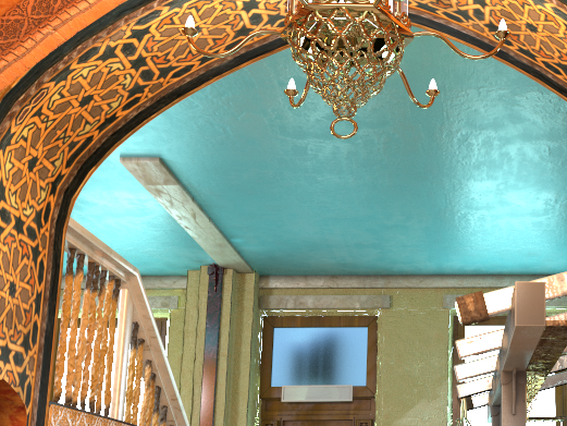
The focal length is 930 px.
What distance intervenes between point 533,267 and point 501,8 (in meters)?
6.86

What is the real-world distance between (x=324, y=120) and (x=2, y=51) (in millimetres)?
3169

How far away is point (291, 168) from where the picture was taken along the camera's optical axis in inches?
348

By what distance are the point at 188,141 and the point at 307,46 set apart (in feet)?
15.1

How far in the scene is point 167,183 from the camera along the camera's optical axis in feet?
30.6

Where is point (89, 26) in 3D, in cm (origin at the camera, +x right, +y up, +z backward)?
(-94, 91, -517)

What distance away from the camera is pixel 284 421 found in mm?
12281

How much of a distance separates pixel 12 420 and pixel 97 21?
2.16 meters

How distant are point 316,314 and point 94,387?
610cm

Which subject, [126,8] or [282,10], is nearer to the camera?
[126,8]

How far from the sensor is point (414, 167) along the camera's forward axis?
8.61 m

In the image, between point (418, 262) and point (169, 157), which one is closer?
point (169, 157)

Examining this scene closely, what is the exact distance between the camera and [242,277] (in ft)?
40.7

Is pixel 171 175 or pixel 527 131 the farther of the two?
pixel 171 175

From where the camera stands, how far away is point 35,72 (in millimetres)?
5165

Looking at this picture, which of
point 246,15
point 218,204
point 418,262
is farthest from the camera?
point 418,262

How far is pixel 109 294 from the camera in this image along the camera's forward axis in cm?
694

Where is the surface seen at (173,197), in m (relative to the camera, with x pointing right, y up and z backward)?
(-1.04, 0.13, -9.72)

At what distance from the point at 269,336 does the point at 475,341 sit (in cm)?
606

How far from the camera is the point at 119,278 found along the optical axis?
707 cm

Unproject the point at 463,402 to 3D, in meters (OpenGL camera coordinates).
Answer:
(1.72, -1.82, -8.76)

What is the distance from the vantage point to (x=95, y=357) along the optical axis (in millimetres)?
6686

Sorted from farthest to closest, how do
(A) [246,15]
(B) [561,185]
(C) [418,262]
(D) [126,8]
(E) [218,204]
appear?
(C) [418,262] → (E) [218,204] → (B) [561,185] → (A) [246,15] → (D) [126,8]
